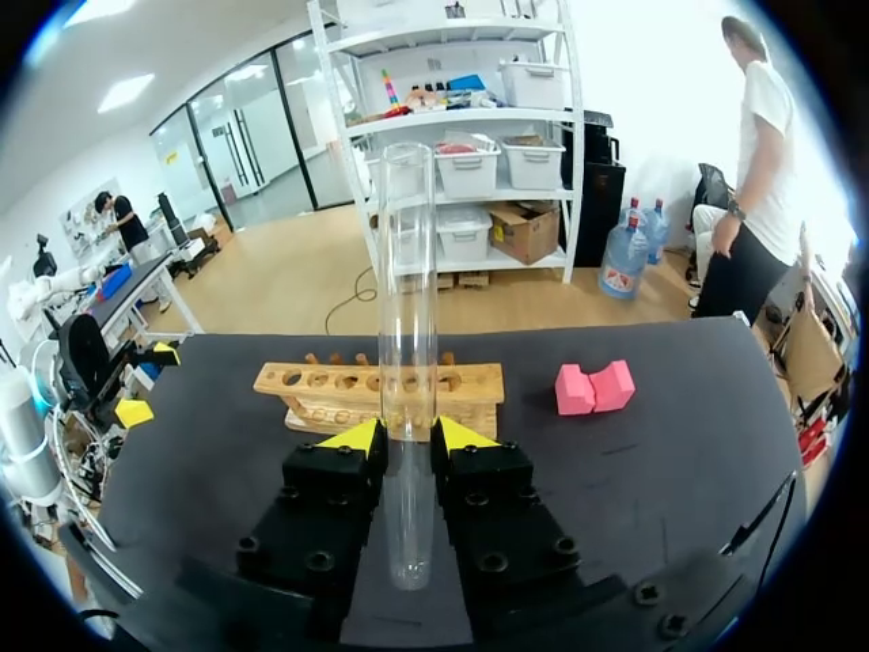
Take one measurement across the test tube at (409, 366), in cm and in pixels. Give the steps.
True span ~ 2.2 cm
Edges: (380, 367), (436, 366)
Apparent span = sqrt((436 - 380)**2 + (367 - 366)**2) = 56 px
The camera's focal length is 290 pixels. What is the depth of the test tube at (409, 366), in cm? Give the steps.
Depth = focal length * true span / apparent span = 290 * 2.2 / 56 = 11.4 cm
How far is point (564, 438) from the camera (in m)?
0.251
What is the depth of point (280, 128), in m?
2.598
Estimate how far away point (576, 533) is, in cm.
17.4
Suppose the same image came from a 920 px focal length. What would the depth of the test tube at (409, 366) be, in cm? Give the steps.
Depth = focal length * true span / apparent span = 920 * 2.2 / 56 = 36.1 cm
